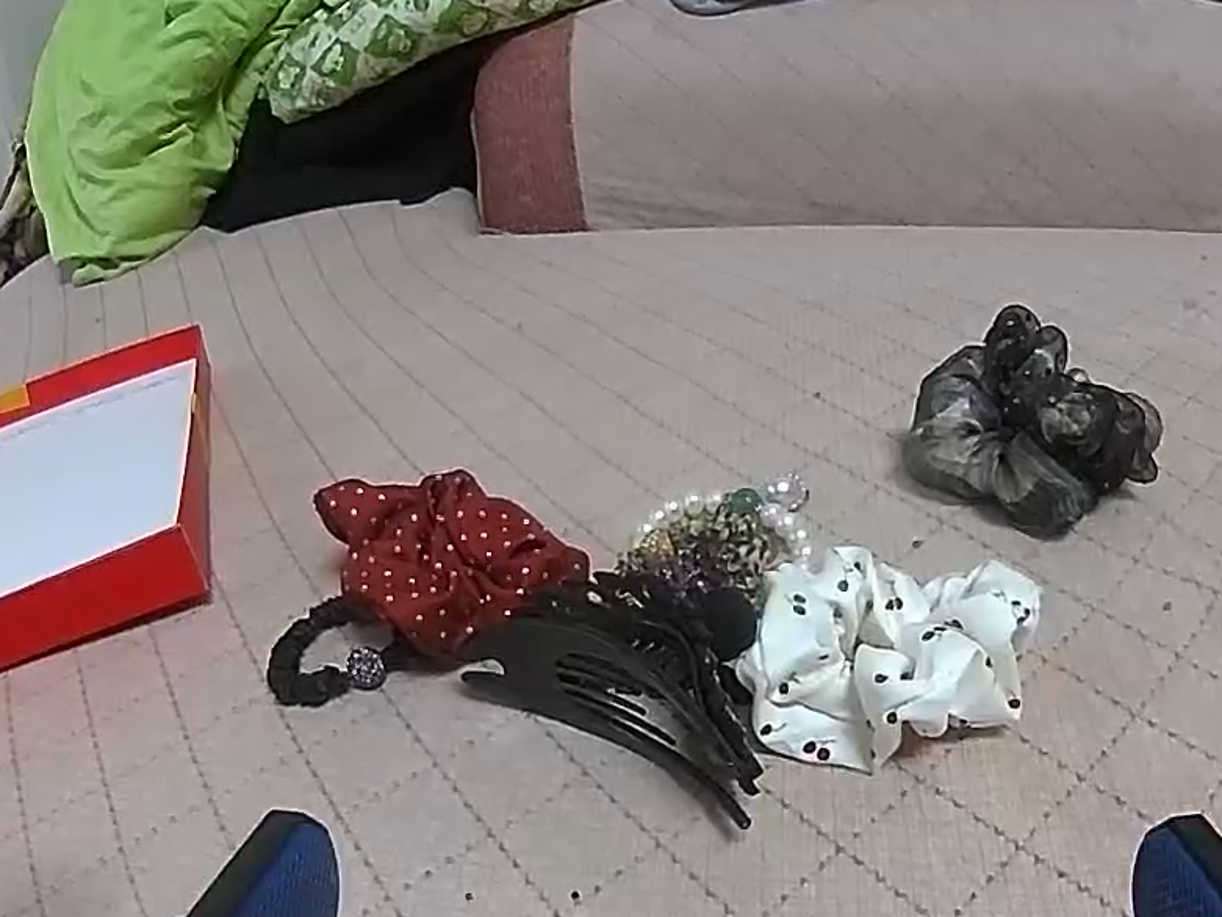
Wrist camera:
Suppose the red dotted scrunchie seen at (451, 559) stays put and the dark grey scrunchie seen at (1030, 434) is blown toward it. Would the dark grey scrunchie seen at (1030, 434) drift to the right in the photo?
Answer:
no
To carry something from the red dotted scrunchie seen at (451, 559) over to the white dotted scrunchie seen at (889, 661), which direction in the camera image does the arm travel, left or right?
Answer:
right
